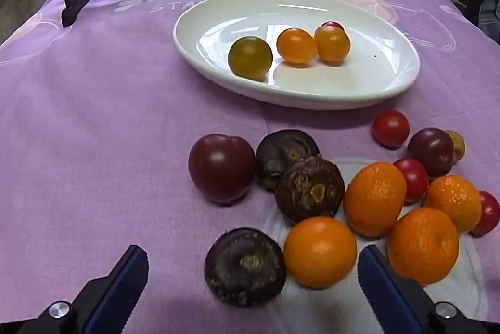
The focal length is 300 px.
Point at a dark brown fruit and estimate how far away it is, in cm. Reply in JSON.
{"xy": [311, 190], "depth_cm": 16.1}
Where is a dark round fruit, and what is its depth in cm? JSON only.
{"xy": [244, 268], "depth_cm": 14.2}
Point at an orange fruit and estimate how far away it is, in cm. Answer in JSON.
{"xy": [423, 242], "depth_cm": 13.4}
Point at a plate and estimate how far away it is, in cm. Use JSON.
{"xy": [380, 66], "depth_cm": 28.3}
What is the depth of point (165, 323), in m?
0.139
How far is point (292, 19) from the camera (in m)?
0.342
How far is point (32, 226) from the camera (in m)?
0.165
